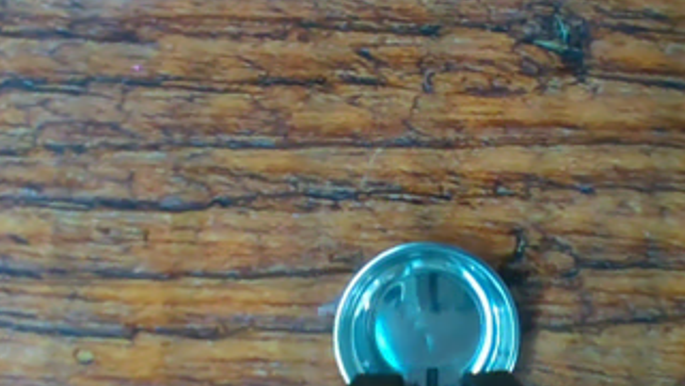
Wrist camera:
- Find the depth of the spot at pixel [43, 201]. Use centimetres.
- The depth is 34.7 centimeters.
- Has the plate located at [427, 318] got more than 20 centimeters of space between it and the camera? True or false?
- True
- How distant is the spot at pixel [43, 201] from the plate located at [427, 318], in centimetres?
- They're about 13.8 centimeters apart.
